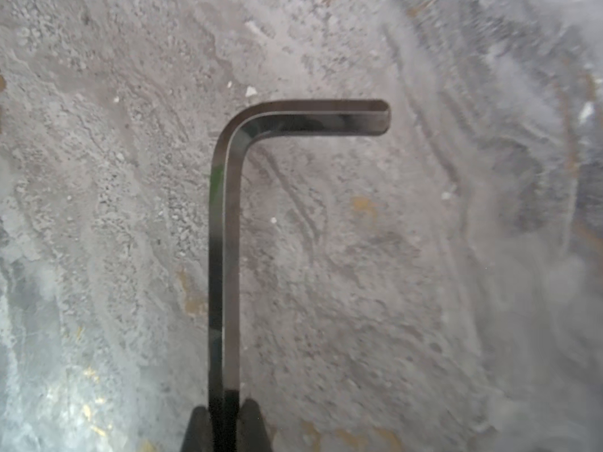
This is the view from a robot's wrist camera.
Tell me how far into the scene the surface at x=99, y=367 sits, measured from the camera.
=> Estimated at 11.1 cm.
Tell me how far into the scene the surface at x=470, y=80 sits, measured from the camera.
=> Estimated at 14.4 cm.
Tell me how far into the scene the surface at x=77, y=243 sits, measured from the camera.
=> Estimated at 11.2 cm.
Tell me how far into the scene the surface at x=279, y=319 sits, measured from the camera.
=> Estimated at 12.4 cm.
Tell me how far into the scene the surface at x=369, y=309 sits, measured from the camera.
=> Estimated at 13.0 cm.
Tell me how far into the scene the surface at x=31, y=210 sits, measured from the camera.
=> Estimated at 10.9 cm.
